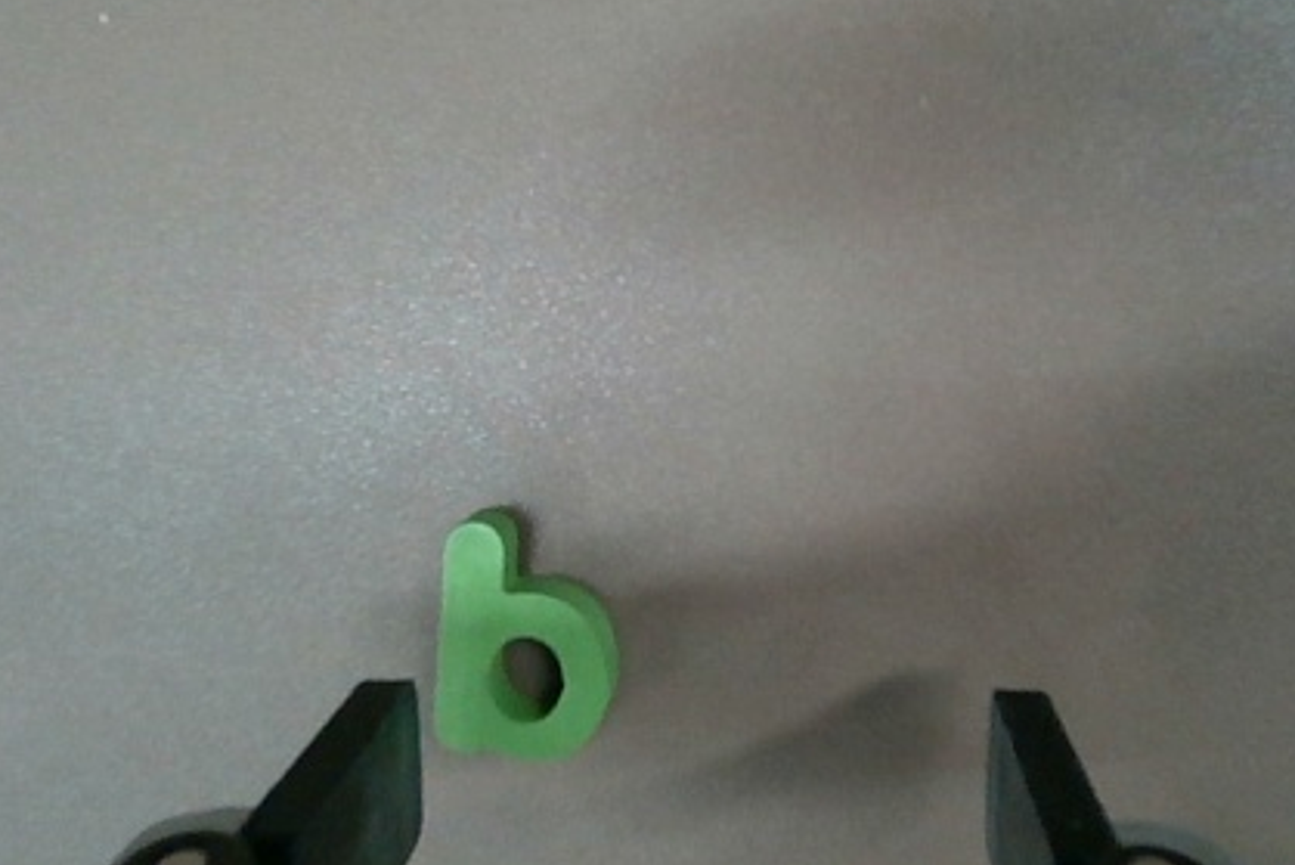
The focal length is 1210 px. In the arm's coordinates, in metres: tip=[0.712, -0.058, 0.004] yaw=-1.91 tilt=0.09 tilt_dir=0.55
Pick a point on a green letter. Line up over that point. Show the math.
Green letter: at (497, 606)
Where the gripper would land: (709, 744)
Offset right in the picture ≈ -0.028 m
Offset up in the picture ≈ 0.023 m
Picture right, in the arm's axes = (cos(yaw), sin(yaw)) = (cos(-1.91), sin(-1.91)) = (-0.333, -0.943)
Picture up, in the arm's axes = (-sin(yaw), cos(yaw)) = (0.943, -0.333)
Move = offset right × picture right + offset up × picture up = -0.028 × (-0.333, -0.943) + 0.023 × (0.943, -0.333) = (0.031, 0.019) m
Goal = tip + move = (0.712, -0.058) + (0.031, 0.019) = (0.743, -0.039) m
Length of the move = √(0.031² + 0.019²) = 0.036 m
Already lined up (within 0.02 m)? 0.036 ≥ 0.02, so no
